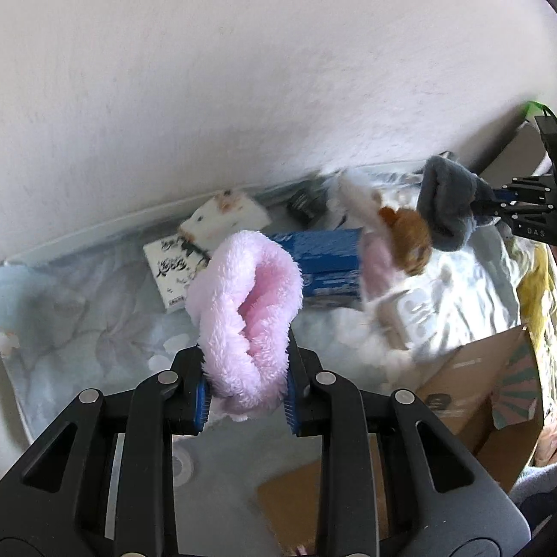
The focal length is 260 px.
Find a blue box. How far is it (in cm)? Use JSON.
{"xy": [328, 262], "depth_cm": 21.1}
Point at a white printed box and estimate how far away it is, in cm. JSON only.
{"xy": [174, 268], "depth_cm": 23.6}
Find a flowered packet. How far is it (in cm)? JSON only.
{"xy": [226, 217], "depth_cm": 24.3}
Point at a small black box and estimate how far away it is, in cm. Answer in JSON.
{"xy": [305, 202], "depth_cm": 29.4}
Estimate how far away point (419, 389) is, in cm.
23.7
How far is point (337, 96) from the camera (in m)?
0.17
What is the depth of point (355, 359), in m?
0.25
